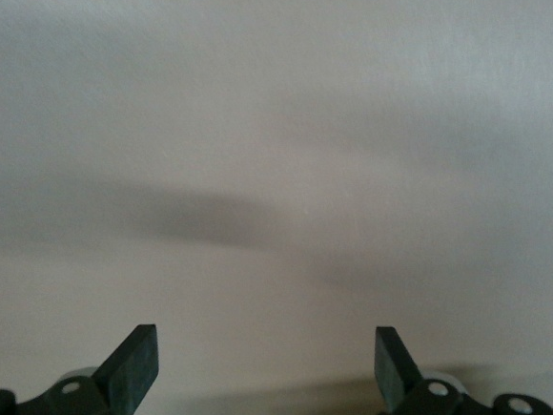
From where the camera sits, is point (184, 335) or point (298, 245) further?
point (184, 335)

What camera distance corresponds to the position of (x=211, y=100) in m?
0.219

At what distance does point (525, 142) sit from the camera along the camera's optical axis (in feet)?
0.760

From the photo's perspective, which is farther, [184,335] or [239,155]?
[184,335]

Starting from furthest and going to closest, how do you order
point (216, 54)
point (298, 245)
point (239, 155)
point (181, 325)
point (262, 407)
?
point (262, 407) → point (181, 325) → point (298, 245) → point (239, 155) → point (216, 54)

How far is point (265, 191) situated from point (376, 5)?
0.411ft

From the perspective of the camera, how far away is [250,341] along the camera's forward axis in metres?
0.287

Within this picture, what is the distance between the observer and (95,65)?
0.211 m

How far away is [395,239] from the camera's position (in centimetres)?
25.6

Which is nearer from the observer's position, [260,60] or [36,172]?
[260,60]

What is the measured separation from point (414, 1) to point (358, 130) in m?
0.076

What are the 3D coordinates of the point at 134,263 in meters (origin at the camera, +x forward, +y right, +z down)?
(0.259, -0.098, 0.039)

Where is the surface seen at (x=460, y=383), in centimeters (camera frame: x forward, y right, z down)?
(31.0, 15.9, 15.1)

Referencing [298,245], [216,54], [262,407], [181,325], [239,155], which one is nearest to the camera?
[216,54]

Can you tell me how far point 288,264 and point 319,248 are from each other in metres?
0.025

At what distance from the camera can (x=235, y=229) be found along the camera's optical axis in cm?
25.1

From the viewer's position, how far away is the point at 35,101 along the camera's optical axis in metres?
0.218

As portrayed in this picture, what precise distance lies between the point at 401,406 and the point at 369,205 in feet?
0.539

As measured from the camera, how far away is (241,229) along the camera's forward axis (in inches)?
9.87

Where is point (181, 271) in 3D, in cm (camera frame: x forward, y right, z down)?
(26.2, -6.7, 4.5)

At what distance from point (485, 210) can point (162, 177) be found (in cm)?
21.8

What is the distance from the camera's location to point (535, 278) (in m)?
0.271
